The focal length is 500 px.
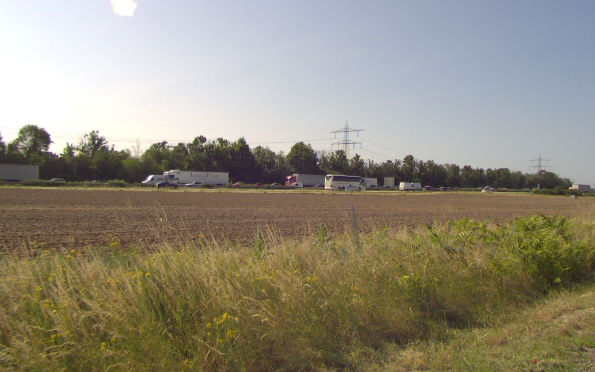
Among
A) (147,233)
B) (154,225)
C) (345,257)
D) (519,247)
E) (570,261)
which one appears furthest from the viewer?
(154,225)

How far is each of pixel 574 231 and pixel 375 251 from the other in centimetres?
707

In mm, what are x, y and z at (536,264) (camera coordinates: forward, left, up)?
(8710, -4099, -1299)

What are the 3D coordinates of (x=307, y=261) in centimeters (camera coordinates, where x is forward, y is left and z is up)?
(733, -14, -107)

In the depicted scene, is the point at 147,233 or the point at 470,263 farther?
the point at 147,233

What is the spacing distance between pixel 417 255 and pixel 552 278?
310 cm

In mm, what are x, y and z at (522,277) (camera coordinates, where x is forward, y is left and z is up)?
(8109, -3591, -1410)

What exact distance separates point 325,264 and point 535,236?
4.39 meters

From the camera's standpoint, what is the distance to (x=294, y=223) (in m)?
18.1

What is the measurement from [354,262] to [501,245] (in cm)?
482

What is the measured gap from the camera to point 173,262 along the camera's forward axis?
19.1 feet

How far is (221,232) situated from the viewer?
13.7 meters

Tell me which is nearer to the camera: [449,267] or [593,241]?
[449,267]

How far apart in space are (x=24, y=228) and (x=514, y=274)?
11458mm

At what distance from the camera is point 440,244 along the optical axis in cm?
849

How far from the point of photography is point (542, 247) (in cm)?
902

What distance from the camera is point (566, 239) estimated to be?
954cm

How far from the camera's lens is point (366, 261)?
684cm

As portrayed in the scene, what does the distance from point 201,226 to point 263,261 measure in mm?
8619

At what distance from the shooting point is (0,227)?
494 inches

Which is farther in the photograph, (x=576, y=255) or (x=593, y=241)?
(x=593, y=241)

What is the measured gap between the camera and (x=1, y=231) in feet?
37.6

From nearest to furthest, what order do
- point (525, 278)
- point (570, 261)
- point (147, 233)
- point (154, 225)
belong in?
point (525, 278), point (570, 261), point (147, 233), point (154, 225)
